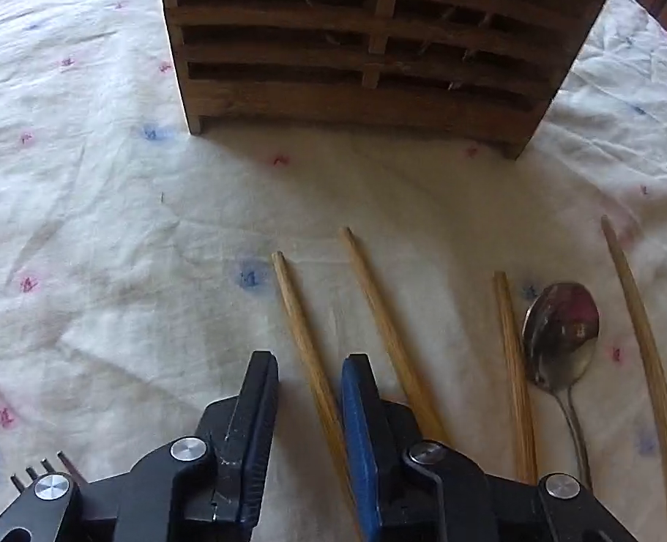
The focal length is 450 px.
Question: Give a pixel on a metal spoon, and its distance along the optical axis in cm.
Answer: (560, 337), 12.7 cm

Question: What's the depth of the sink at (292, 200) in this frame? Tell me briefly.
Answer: I don't see any sink in this image.

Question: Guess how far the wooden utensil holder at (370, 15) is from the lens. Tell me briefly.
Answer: 12.5 cm, roughly.

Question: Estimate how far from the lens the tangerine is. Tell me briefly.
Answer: I don't see any tangerine in this image.

